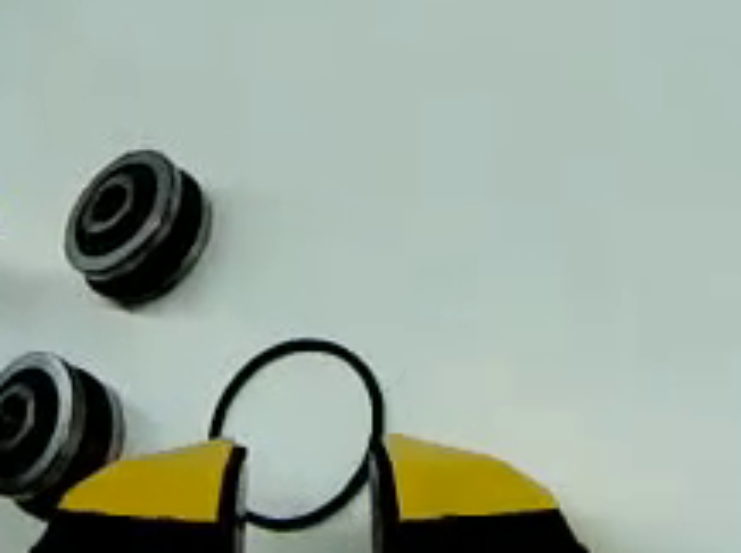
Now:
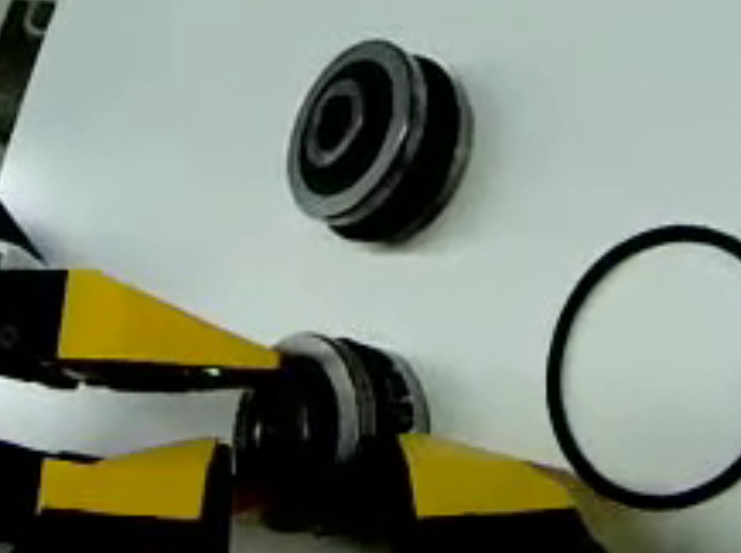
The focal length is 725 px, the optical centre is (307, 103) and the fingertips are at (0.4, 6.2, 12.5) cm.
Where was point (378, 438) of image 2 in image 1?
[80, 455]
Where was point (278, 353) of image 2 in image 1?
[23, 364]
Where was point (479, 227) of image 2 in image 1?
[194, 307]
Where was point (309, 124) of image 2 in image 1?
[90, 199]
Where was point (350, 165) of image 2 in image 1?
[111, 237]
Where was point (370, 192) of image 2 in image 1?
[121, 261]
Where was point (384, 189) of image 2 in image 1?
[131, 262]
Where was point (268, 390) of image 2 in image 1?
[6, 394]
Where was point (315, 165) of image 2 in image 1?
[87, 231]
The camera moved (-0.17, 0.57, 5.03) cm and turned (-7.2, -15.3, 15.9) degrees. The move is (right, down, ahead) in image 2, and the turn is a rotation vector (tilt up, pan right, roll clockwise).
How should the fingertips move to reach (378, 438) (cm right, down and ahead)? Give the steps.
Match in image 1: (80, 455)
Lens distortion: too large to triangulate
Depth by eye ≈ 12.1 cm
Right of the camera ≈ 1.3 cm
Down from the camera ≈ 6.1 cm
Offset = (right, down, depth) - fingertips = (1.3, 6.1, 12.1) - (0.4, 6.2, 12.5) = (0.9, -0.1, -0.4) cm
Is that point where the fingertips would close? yes
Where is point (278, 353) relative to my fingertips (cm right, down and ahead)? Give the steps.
Match in image 1: (23, 364)
Lens distortion: too large to triangulate
Depth by eye ≈ 14.2 cm
Right of the camera ≈ -0.6 cm
Down from the camera ≈ 5.1 cm
Offset = (right, down, depth) - fingertips = (-0.6, 5.1, 14.2) - (0.4, 6.2, 12.5) = (-1.0, -1.1, 1.7) cm
Is that point where the fingertips would close? no
